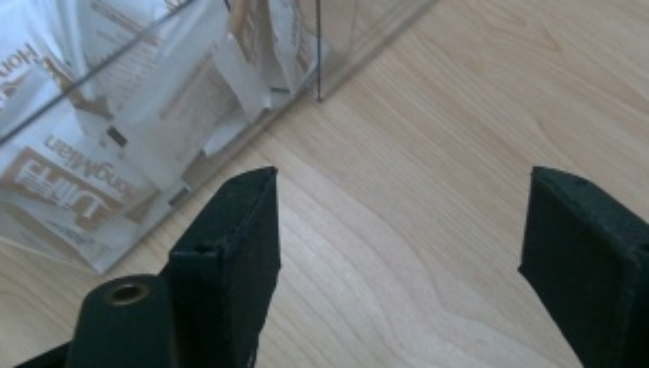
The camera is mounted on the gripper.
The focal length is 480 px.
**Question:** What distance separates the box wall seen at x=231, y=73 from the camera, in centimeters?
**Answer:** Roughly 19.0 centimetres.

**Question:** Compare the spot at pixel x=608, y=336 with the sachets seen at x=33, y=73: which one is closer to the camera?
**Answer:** The closer one is the spot at pixel x=608, y=336.

